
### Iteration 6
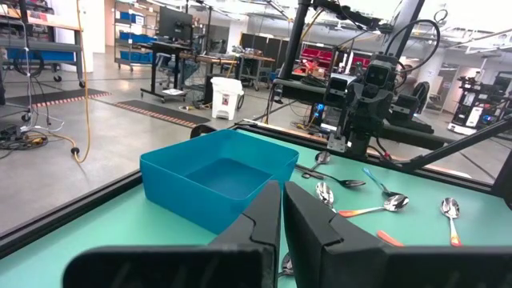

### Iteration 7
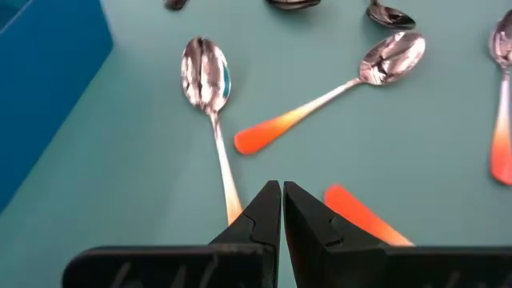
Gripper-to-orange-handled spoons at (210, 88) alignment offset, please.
Shift it 0.043 meters left and 0.033 meters up.


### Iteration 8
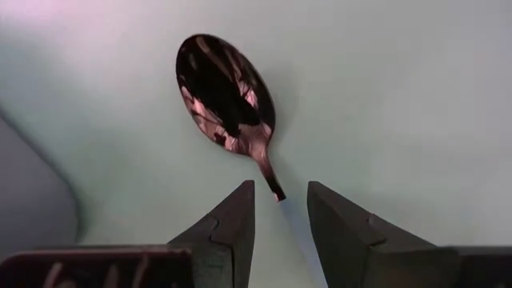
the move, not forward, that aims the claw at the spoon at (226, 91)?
Correction is 0.022 meters left and 0.041 meters up.

